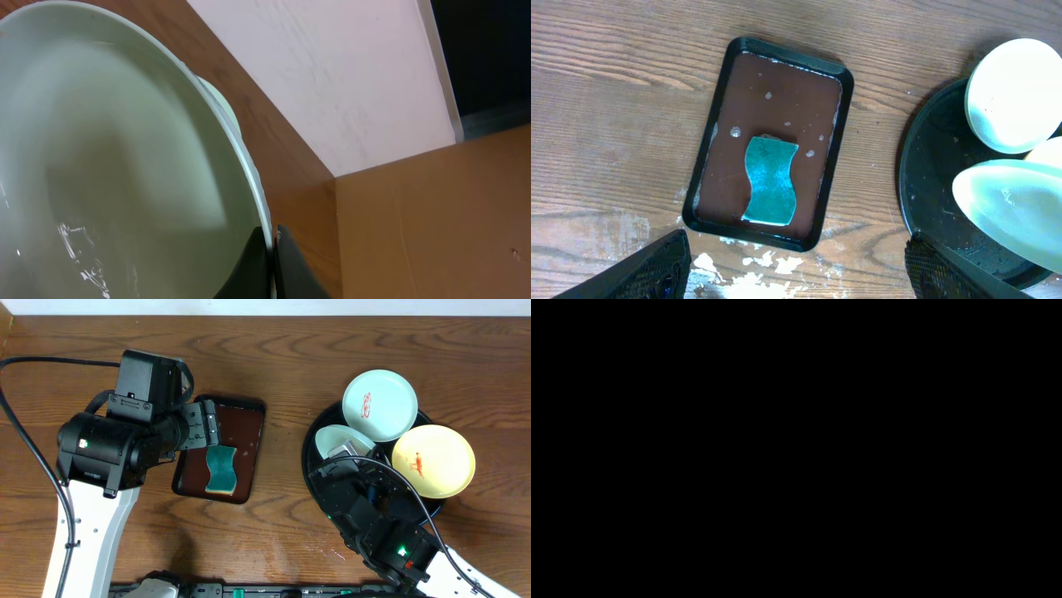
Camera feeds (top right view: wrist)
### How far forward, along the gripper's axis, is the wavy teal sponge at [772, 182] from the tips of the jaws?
251 mm

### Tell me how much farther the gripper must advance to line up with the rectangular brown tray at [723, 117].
303 mm

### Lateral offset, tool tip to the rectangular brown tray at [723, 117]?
left 110 mm

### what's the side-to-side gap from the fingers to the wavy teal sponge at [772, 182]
left 36 mm

